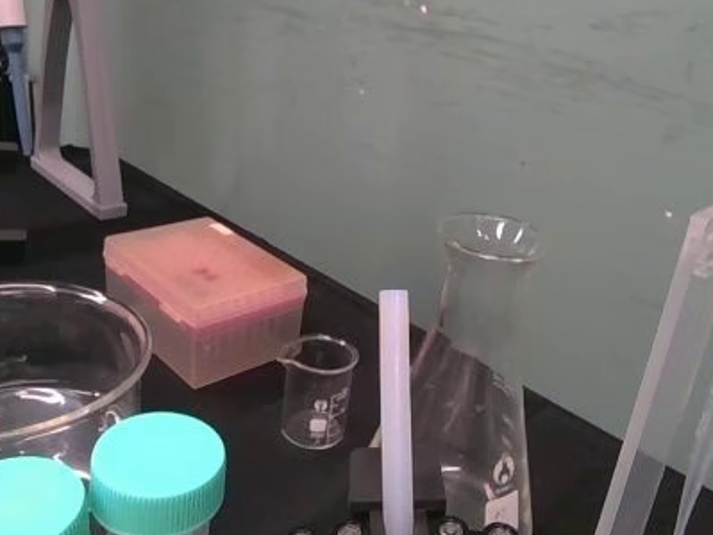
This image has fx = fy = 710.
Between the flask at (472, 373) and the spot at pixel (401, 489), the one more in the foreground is the spot at pixel (401, 489).
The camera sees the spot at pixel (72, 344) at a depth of 26.7 cm.
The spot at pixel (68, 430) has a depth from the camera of 19.6 cm.
